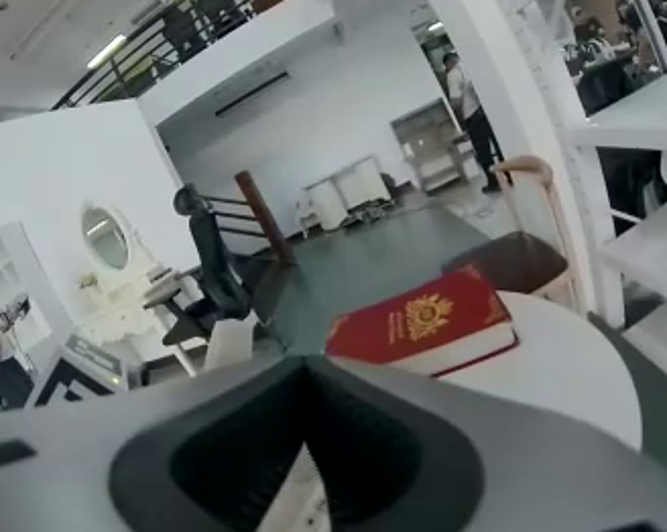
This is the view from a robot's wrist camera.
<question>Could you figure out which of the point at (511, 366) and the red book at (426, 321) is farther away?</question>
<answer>red book at (426, 321)</answer>
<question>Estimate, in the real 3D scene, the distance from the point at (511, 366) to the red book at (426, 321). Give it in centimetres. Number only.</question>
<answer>13.0</answer>
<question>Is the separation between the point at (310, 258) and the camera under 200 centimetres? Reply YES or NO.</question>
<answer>NO</answer>
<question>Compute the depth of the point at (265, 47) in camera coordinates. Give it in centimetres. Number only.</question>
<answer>279.5</answer>
